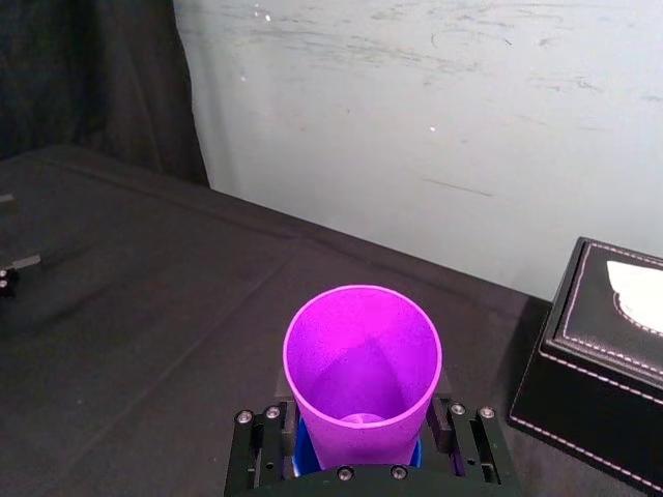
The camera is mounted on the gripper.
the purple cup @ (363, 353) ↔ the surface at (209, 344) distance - 0.224 m
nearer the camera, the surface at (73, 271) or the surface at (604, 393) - the surface at (604, 393)
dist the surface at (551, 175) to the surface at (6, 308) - 0.685 m
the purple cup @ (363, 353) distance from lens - 0.188 m
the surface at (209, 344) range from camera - 0.370 m
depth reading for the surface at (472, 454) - 0.142 m
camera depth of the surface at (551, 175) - 0.576 m
